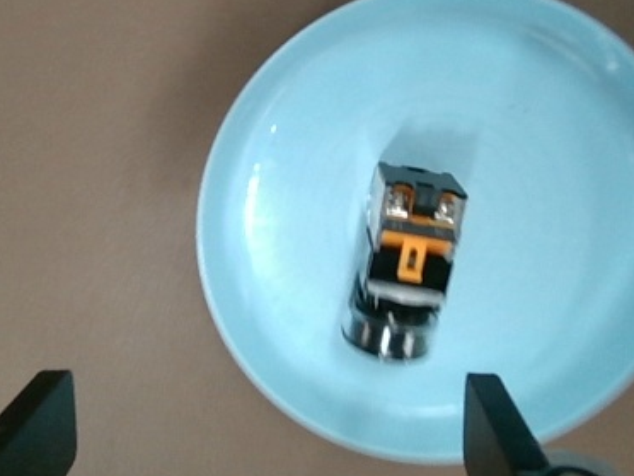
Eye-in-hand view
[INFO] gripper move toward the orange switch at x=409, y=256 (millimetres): 44 to the right, 24 up, 65 forward
